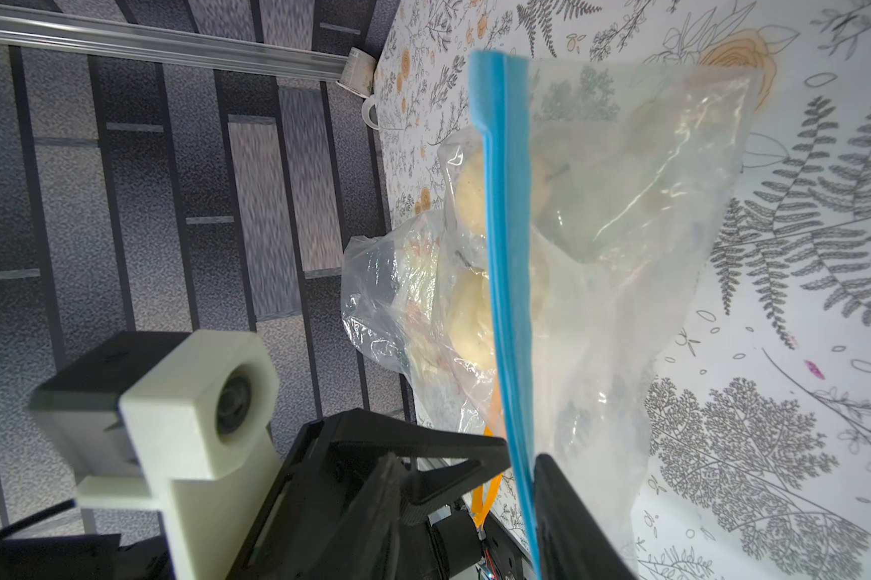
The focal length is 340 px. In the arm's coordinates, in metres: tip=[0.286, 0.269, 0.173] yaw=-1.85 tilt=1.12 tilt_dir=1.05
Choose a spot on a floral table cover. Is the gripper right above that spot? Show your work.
Floral table cover: at (793, 474)
Going straight down, the gripper lands at: (761, 353)
Gap right in the picture ≈ 0.021 m
Gap up in the picture ≈ -0.050 m
Picture right, in the arm's axes = (cos(yaw), sin(yaw)) = (cos(-1.85), sin(-1.85)) = (-0.276, -0.961)
Picture up, in the arm's axes = (-sin(yaw), cos(yaw)) = (0.961, -0.276)
Move = gap right × picture right + gap up × picture up = 0.021 × (-0.276, -0.961) + (-0.050) × (0.961, -0.276) = (-0.054, -0.006) m
New position = tip + move = (0.286, 0.269) + (-0.054, -0.006) = (0.232, 0.263) m
Distance to move = √((-0.054)² + (-0.006)²) = 0.054 m
Lined up (within 0.02 m)? 0.054 ≥ 0.02, so no
